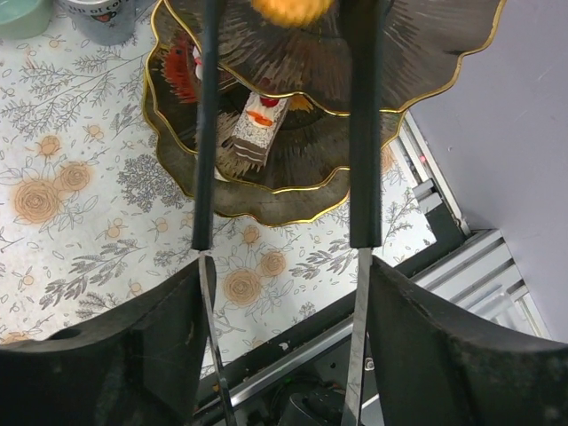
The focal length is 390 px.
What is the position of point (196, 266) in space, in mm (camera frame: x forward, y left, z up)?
(129, 29, -18)

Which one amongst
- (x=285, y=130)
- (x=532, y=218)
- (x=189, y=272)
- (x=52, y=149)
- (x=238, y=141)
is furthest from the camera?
(x=532, y=218)

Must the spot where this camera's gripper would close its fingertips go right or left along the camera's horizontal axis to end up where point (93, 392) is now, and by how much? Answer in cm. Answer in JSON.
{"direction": "left", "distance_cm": 3.1}

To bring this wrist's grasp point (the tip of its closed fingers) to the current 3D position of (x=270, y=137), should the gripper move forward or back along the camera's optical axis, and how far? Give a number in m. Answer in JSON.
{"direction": "forward", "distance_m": 0.111}

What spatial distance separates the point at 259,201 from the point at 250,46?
229 millimetres

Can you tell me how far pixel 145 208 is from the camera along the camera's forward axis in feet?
1.302

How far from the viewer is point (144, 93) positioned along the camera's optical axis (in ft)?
1.215

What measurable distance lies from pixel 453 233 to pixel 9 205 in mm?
494

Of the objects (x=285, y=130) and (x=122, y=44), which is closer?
(x=285, y=130)

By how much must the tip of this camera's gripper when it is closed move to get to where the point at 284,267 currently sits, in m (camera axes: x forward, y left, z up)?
(0.270, 0.001, -0.040)

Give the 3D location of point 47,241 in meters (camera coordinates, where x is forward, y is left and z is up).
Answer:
(0.376, 0.231, -0.028)

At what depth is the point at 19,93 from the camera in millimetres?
383

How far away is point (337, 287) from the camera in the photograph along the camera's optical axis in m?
0.429

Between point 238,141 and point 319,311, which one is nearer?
point 238,141

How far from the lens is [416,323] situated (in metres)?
0.084

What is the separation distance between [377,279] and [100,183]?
1.144 ft

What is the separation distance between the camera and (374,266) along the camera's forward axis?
127 mm

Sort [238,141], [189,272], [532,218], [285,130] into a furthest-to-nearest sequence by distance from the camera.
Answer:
[532,218]
[285,130]
[238,141]
[189,272]

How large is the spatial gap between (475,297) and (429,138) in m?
0.210

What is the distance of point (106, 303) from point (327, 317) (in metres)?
0.232

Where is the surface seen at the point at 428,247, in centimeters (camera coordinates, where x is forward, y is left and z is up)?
(46.0, -17.4, -4.1)

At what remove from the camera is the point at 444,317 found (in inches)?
3.32

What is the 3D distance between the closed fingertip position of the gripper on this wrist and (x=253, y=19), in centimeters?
11.1

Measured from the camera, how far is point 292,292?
1.372 feet

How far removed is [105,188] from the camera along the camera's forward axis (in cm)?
39.1

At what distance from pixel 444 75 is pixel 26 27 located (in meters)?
0.376

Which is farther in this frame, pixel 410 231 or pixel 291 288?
pixel 410 231
